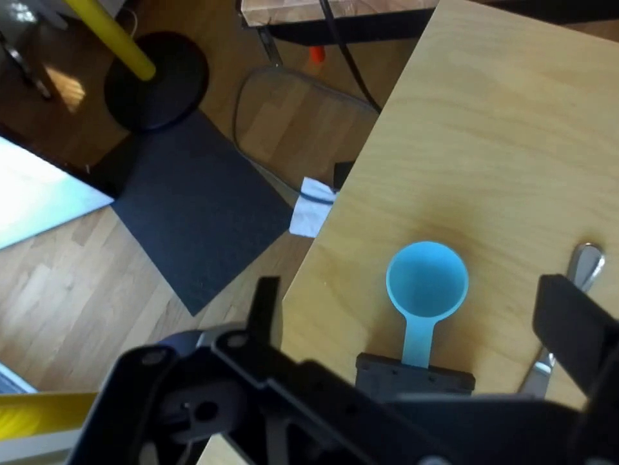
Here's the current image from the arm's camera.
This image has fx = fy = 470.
How far away from the viewer does the table at x=552, y=141 sit? Use a full sentence.
Answer:
Along the camera's viewing axis, the table at x=552, y=141 is 0.455 m out.
The blue scoop at x=427, y=277 — depth? Use a full sentence.
Answer:
The camera sees the blue scoop at x=427, y=277 at a depth of 0.423 m.
Quick one: depth of the surface at x=122, y=177? Use a full sentence.
Answer:
Along the camera's viewing axis, the surface at x=122, y=177 is 1.461 m out.
Estimate the distance between the camera and the surface at x=496, y=72. Use a full sentence.
Answer:
The surface at x=496, y=72 appears at a camera distance of 0.486 m.
Which has the lower depth value, the surface at x=289, y=252 or the surface at x=481, y=392? Use a full sentence.
Answer:
The nearer to the camera, of the surface at x=289, y=252 and the surface at x=481, y=392, is the surface at x=481, y=392.
Between the surface at x=449, y=361 and the surface at x=264, y=230, how much farther out is the latter? Use a full sentence.
Answer:
Relative to the camera, the surface at x=264, y=230 is deeper than the surface at x=449, y=361 by 0.896 m.
The black block at x=383, y=375 is less than 0.5 m from camera, true?
Answer:
Yes.
